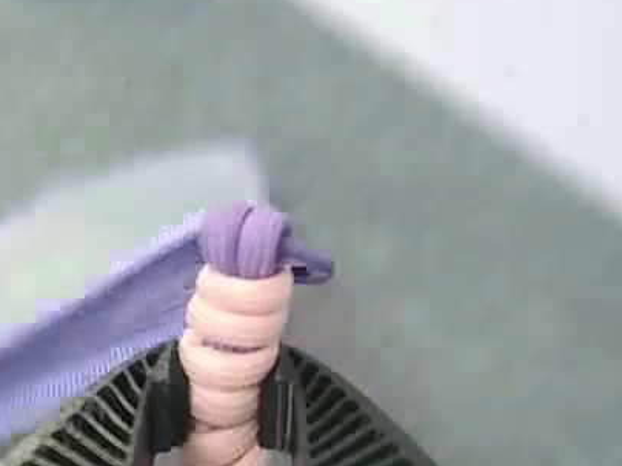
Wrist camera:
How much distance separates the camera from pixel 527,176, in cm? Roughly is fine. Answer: 44 cm
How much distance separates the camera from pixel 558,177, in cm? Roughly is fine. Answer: 45 cm
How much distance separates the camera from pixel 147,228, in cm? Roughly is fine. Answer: 35 cm
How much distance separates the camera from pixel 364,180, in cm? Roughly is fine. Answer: 41 cm
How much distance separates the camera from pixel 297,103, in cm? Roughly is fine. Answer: 43 cm
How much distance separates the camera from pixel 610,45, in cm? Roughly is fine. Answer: 39 cm
